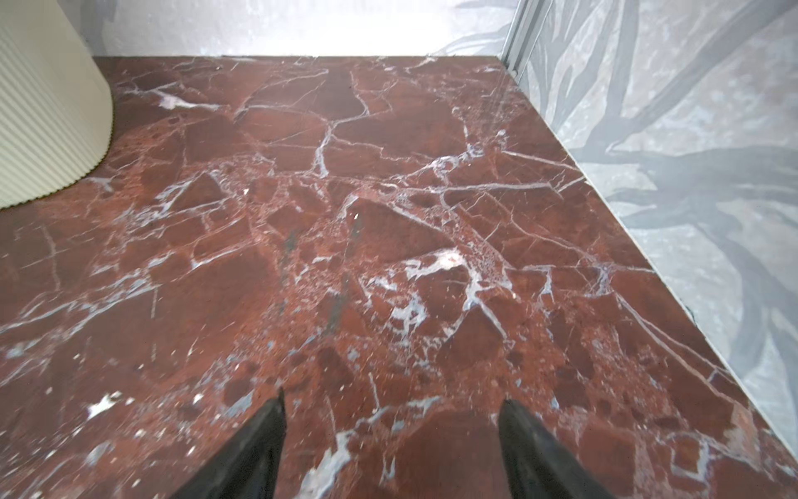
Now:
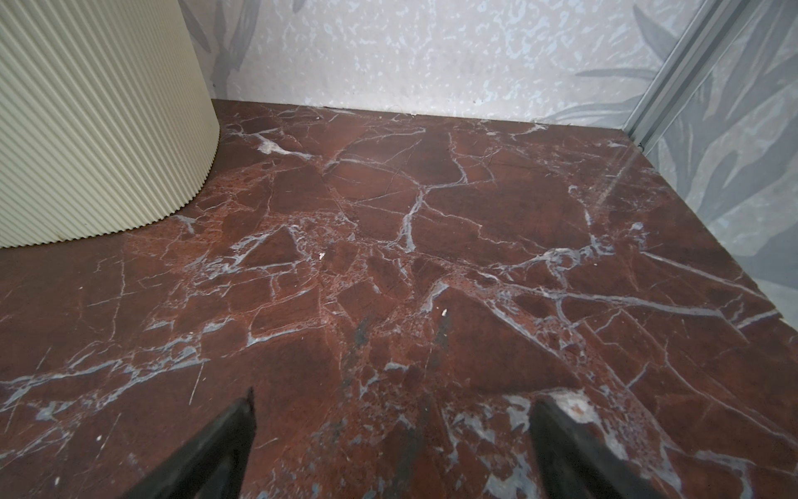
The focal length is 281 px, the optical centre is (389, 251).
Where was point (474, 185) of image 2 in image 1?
[375, 116]
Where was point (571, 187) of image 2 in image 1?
[454, 109]
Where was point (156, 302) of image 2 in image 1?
[94, 253]
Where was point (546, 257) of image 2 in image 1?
[433, 165]
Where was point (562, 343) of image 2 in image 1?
[443, 221]
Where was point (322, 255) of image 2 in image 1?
[246, 190]
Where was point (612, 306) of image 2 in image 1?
[479, 191]
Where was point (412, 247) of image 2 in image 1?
[325, 173]
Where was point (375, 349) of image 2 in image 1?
[304, 251]
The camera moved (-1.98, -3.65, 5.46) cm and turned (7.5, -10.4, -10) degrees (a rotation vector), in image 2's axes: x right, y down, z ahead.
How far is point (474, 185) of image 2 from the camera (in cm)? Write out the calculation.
Same point in image 1: (375, 116)
Lens distortion: small, but non-square pixels can throw off triangulation
Depth by eye: about 28.4 cm
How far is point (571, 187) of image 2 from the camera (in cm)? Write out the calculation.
Same point in image 1: (454, 109)
Lens distortion: small, but non-square pixels can throw off triangulation
Depth by eye: about 28.9 cm
